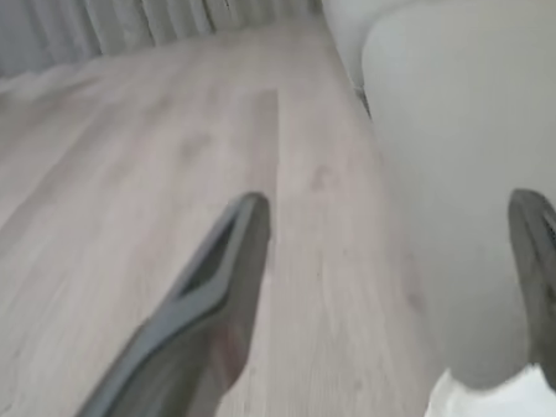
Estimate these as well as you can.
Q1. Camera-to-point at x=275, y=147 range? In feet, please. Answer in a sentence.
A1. Looking through the camera, the point at x=275, y=147 is about 5.7 feet away.

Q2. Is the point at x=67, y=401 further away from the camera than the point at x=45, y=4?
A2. No.

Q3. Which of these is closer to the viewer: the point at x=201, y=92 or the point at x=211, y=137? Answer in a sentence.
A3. Out of the point at x=201, y=92 and the point at x=211, y=137, closest to the camera is the point at x=211, y=137.

